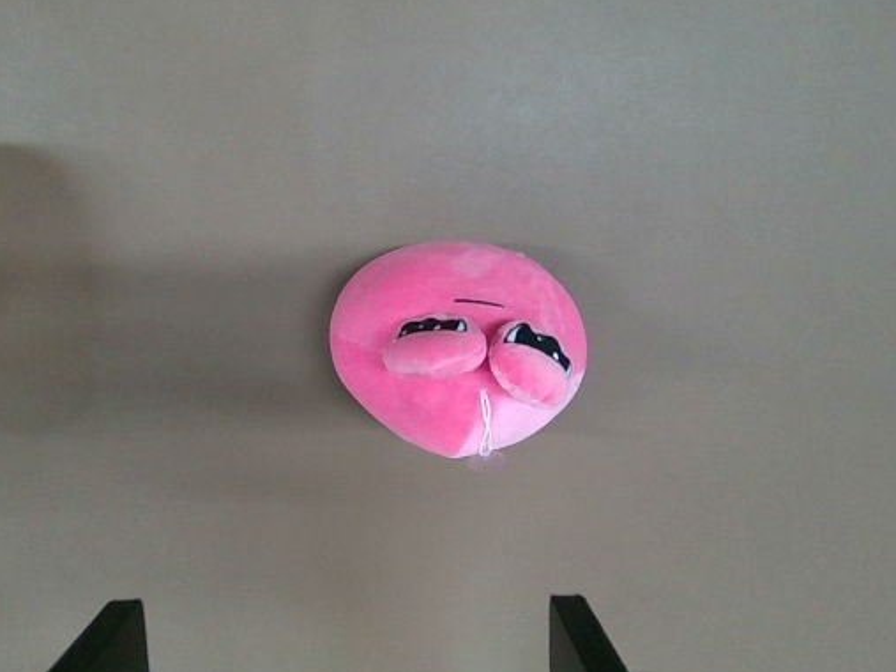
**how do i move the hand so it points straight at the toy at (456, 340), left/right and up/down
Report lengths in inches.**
right 2.0; up 1.7

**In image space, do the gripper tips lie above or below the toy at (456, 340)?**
below

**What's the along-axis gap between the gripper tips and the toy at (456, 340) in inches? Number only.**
9.6

